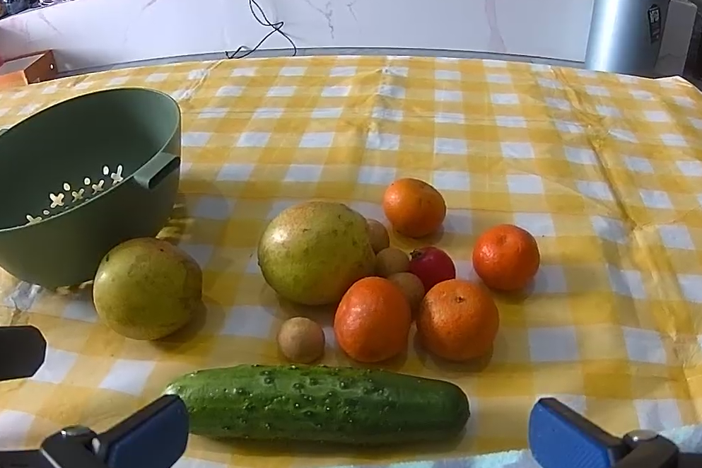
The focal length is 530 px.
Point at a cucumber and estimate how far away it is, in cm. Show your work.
Position in the image: (318, 403)
Edge pixels: (317, 364), (318, 445)
Span in pixels = sqrt((318 - 317)**2 + (445 - 364)**2) = 81 px
True span ~ 4.0 cm
Depth = focal length * true span / span in pixels = 530 * 4.0 / 81 = 26.2 cm
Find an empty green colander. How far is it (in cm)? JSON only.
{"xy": [67, 194], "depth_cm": 43.7}
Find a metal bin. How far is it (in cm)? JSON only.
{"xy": [626, 18], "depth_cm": 132.2}
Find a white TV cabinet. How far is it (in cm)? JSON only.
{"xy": [368, 5], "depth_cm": 162.7}
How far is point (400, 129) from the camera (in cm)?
49.7
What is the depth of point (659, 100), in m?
0.556
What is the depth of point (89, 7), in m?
1.652
